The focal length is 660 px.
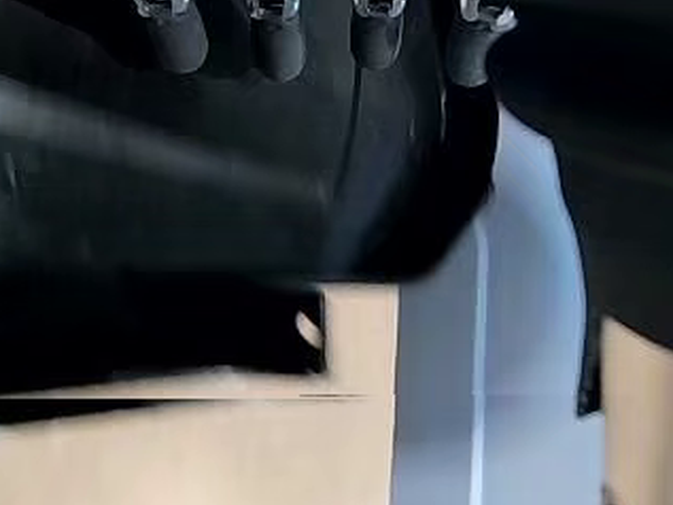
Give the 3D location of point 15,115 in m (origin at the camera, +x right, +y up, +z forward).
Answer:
(-0.066, 0.028, 0.133)

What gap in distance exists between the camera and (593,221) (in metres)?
0.069

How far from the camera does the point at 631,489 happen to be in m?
0.084

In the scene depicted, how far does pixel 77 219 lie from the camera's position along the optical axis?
5.65 inches

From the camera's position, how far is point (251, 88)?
17.8 centimetres

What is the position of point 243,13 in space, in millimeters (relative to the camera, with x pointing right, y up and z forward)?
(-25, 65, 175)

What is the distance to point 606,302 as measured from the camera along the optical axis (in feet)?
0.244

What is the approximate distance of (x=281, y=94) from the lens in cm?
18.5

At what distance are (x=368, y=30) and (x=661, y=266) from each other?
4.41 inches

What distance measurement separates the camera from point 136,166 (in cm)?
15.4

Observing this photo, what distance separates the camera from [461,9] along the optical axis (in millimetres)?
153

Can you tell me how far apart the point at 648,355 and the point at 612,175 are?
0.072ft

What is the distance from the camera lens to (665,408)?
0.074 m

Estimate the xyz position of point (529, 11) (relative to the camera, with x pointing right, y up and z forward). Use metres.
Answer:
(0.018, 0.023, 0.062)
